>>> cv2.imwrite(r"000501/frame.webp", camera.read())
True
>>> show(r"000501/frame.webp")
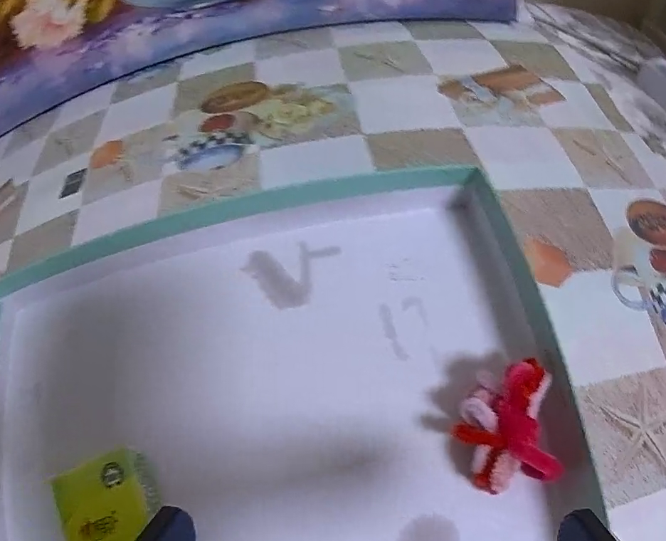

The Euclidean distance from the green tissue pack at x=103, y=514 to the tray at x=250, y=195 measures 16.0 cm.
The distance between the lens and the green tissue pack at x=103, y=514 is 13.8 cm.
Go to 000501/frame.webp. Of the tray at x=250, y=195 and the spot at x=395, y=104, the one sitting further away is the spot at x=395, y=104.
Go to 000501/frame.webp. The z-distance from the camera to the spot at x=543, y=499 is 14.9 cm.
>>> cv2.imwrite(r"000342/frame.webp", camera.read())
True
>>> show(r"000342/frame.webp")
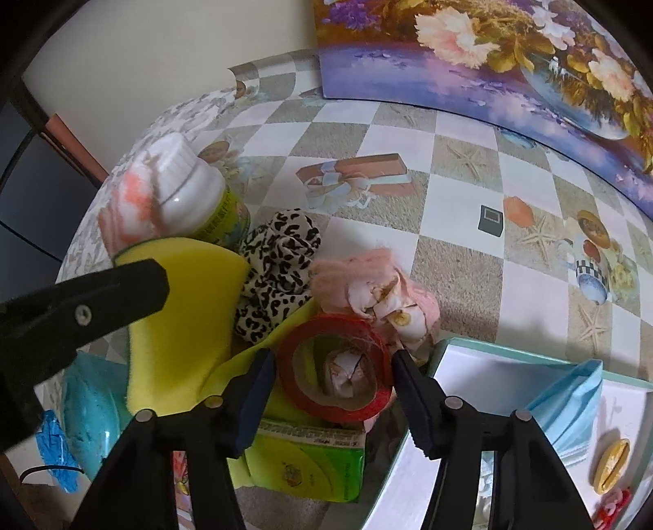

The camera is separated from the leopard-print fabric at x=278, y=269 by 14.0 cm.
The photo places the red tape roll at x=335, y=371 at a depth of 12.4 cm.
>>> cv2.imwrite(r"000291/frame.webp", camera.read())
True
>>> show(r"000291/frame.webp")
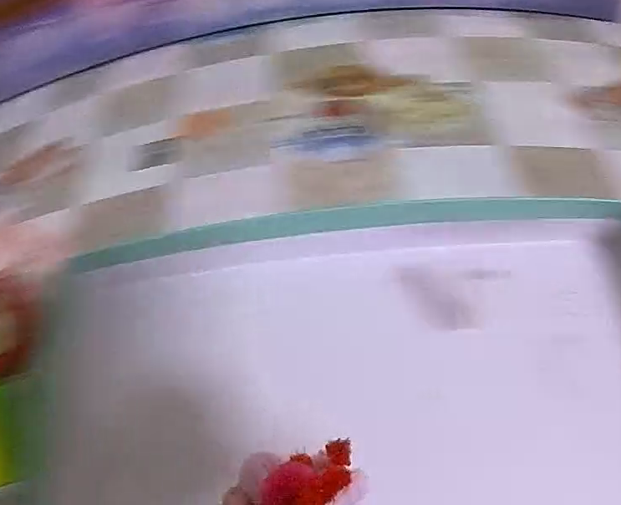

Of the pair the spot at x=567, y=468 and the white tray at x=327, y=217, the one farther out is the white tray at x=327, y=217.
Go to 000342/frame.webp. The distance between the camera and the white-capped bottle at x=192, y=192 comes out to 11.8 cm.
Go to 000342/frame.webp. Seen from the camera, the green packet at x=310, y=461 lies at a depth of 10.0 cm.
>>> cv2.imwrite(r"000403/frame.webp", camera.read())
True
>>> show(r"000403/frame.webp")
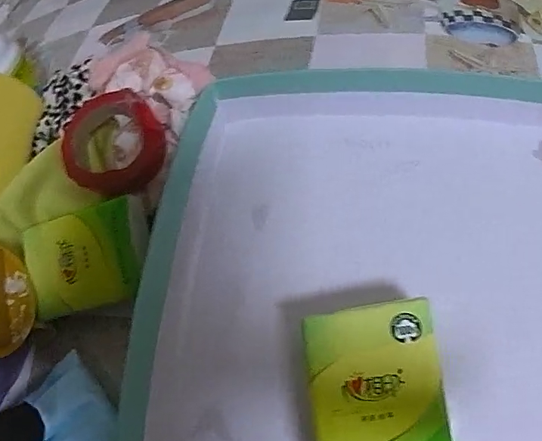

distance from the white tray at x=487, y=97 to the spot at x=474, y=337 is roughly 11.7 cm
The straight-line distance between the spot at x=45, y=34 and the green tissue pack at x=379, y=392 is 42.8 cm.
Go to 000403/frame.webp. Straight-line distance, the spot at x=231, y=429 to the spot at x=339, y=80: 16.4 cm.
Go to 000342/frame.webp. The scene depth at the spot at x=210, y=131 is 27.5 cm.
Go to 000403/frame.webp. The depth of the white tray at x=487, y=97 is 20.3 cm.
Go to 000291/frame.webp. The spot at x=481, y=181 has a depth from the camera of 27.9 cm.
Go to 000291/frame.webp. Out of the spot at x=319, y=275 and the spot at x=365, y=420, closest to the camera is the spot at x=365, y=420.
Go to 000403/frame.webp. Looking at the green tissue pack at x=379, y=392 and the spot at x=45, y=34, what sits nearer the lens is the green tissue pack at x=379, y=392.
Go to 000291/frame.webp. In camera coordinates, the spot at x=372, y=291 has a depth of 24.2 cm.
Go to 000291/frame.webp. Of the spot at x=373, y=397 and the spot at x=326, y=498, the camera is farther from the spot at x=373, y=397.
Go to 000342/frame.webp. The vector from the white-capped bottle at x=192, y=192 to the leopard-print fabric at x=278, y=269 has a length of 6.8 cm.
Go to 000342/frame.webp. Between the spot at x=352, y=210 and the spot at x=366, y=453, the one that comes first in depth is the spot at x=366, y=453.
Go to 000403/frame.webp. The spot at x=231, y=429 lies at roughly 17.2 cm from the camera.
